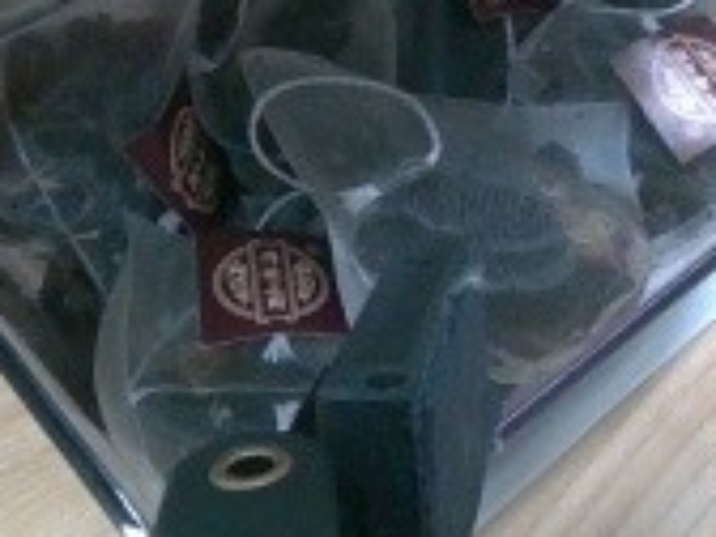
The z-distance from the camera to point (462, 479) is 8.6 centimeters.
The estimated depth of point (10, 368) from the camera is 11.9 centimeters.
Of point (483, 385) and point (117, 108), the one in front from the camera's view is point (483, 385).
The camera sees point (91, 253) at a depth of 13.0 centimeters.
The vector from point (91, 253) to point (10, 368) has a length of 1.9 centimeters.
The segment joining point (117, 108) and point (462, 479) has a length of 7.6 centimeters.
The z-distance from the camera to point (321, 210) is 12.0 centimeters.
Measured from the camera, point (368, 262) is 11.5 centimeters away.
